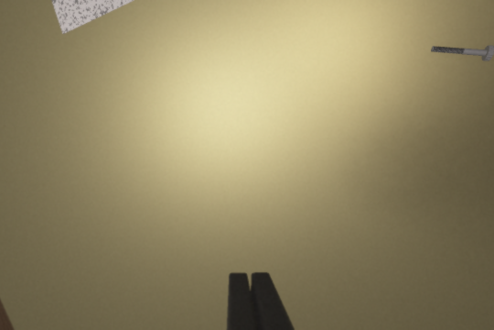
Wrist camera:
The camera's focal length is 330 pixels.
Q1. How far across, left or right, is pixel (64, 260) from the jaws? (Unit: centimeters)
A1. left by 15.1 centimeters

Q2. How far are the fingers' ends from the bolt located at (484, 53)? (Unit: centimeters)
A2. 16.8 centimeters

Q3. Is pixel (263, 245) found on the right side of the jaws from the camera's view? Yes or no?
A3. yes

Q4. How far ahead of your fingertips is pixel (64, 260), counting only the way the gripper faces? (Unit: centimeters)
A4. 20.5 centimeters

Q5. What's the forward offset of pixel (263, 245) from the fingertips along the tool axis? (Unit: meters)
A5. 0.134 meters

